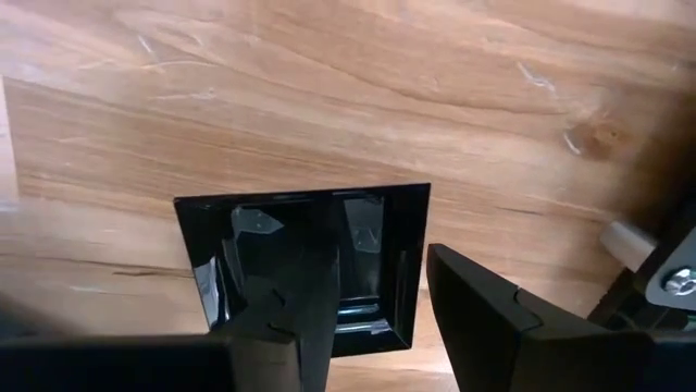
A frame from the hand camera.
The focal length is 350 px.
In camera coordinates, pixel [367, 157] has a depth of 97mm.
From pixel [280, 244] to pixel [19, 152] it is 69mm.
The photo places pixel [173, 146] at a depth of 89mm.
